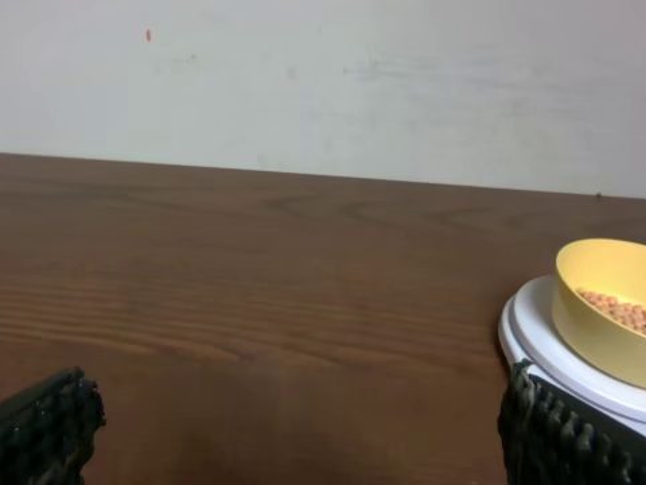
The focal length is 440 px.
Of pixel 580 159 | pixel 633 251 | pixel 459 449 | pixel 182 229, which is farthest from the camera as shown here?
pixel 580 159

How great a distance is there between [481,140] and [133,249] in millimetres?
455

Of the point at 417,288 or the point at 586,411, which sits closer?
the point at 586,411

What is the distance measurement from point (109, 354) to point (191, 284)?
0.310 feet

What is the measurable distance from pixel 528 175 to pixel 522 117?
3.32 inches

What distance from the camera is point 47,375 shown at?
281mm

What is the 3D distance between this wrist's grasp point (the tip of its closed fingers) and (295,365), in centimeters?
22.4

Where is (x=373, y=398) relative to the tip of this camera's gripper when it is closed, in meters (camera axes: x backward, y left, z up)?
(-0.199, -0.039, -0.070)

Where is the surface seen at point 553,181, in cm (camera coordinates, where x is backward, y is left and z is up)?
(-62.3, -32.2, 8.6)

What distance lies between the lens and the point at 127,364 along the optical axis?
0.297 metres

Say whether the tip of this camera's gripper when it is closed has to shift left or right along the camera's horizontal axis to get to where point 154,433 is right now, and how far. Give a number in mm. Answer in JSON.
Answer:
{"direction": "left", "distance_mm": 96}

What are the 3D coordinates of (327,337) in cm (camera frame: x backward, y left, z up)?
(-33.9, -0.3, -7.3)

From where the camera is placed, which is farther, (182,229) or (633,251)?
(182,229)

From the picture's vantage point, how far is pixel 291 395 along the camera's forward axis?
0.949ft

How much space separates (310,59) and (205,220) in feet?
0.783

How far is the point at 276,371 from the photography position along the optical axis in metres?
0.306

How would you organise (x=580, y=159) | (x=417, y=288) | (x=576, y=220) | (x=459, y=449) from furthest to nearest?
1. (x=580, y=159)
2. (x=576, y=220)
3. (x=417, y=288)
4. (x=459, y=449)

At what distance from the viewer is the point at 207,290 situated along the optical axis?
37.5 centimetres

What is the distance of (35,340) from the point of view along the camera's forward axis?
0.306 m

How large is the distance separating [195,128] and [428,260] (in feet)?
1.149

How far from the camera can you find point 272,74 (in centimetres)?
54.5

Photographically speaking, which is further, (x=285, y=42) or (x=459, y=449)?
(x=285, y=42)

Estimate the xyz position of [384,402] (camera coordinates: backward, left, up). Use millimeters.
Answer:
(-293, -40, -106)

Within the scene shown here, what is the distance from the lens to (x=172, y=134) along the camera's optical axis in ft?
1.903

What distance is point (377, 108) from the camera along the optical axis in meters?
0.569

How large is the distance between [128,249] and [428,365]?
0.959ft

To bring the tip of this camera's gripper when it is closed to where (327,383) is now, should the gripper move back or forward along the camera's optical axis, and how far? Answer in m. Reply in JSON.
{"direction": "forward", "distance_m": 0.207}
